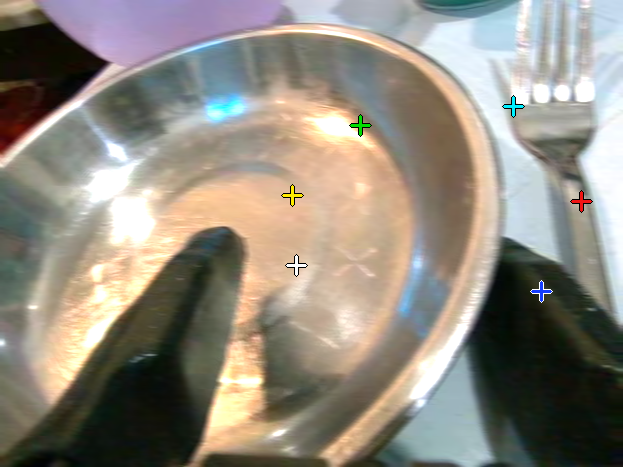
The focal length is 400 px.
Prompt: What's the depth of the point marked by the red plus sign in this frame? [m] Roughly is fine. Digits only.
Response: 0.11

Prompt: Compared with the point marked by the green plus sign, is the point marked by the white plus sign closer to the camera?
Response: yes

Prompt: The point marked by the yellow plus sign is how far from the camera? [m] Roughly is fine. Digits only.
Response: 0.14

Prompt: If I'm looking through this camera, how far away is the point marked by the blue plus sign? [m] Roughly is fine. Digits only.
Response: 0.07

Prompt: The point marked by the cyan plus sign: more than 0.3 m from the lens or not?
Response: no

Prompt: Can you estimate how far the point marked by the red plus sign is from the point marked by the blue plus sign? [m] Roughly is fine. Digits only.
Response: 0.05

